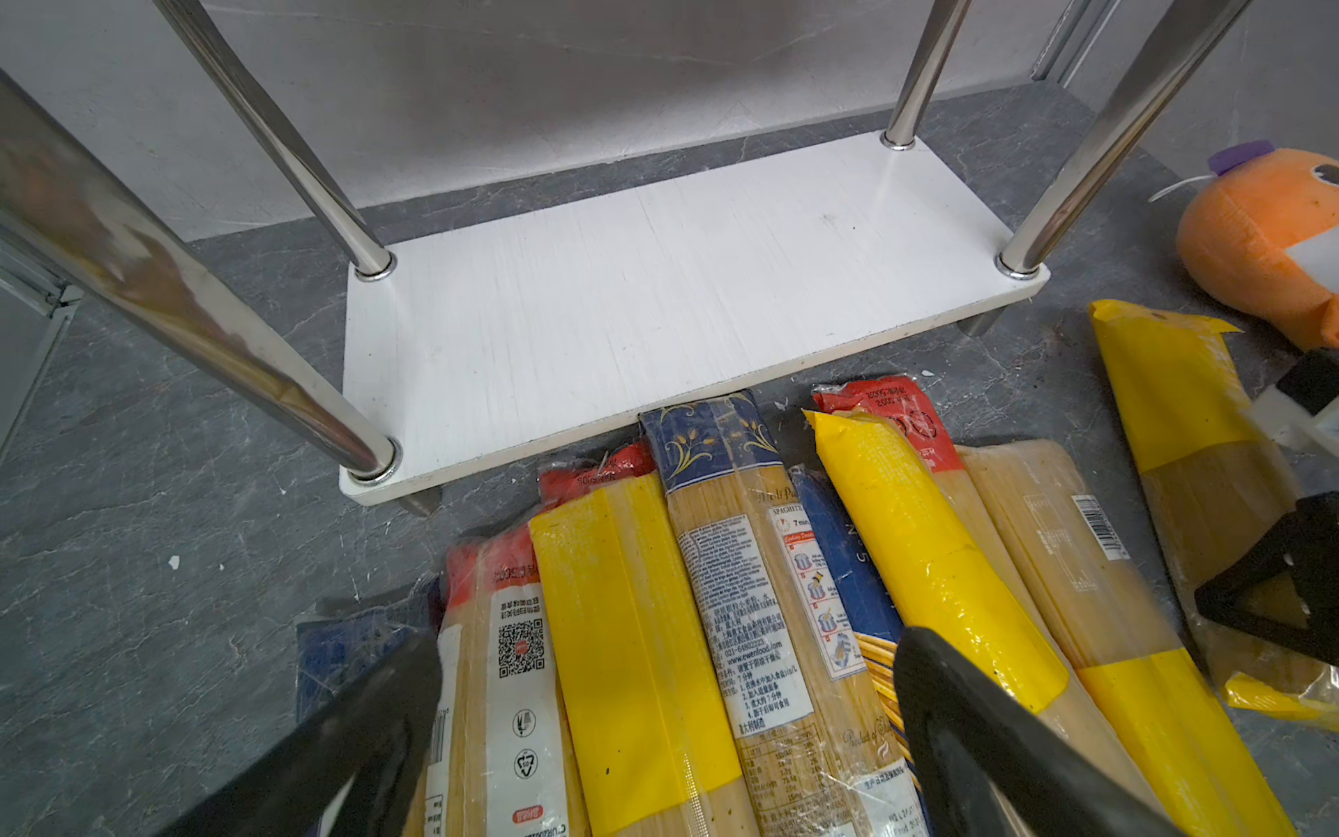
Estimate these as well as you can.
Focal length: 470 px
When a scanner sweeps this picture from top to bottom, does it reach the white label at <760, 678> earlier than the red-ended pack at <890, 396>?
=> no
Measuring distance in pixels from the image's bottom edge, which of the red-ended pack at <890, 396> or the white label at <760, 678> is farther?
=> the red-ended pack
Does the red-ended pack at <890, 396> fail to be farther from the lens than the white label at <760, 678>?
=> no
